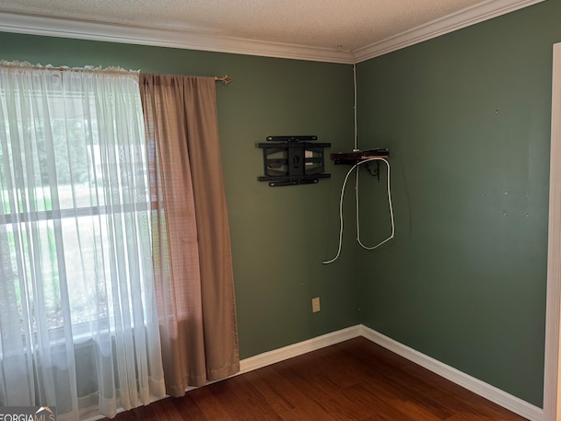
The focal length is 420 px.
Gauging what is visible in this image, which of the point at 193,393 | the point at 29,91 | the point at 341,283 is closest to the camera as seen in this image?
the point at 29,91

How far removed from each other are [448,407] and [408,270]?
953 millimetres

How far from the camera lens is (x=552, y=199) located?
2.21 meters

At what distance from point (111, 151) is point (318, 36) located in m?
1.58

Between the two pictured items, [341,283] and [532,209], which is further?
[341,283]

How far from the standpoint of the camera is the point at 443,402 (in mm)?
2644

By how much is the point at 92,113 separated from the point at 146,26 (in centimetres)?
63

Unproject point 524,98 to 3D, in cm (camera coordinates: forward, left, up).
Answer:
(230, -134, 62)

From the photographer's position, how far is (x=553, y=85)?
2.16 meters

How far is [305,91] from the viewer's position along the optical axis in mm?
3251

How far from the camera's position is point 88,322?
2.52 metres

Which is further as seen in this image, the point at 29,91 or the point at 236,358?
the point at 236,358

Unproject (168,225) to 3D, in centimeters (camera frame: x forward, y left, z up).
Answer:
(266, 70, -9)

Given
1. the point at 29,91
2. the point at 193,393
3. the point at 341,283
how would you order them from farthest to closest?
1. the point at 341,283
2. the point at 193,393
3. the point at 29,91

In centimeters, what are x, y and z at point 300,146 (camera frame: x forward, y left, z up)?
(323, -16, 49)

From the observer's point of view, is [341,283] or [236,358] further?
[341,283]

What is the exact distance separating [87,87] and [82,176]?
0.50m

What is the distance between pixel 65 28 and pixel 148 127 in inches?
27.3

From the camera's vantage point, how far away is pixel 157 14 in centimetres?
236

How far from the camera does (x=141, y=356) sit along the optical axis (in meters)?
2.62

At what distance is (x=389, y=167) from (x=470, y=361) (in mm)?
1456

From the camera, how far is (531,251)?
2.35 metres

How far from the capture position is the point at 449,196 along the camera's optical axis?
279 cm
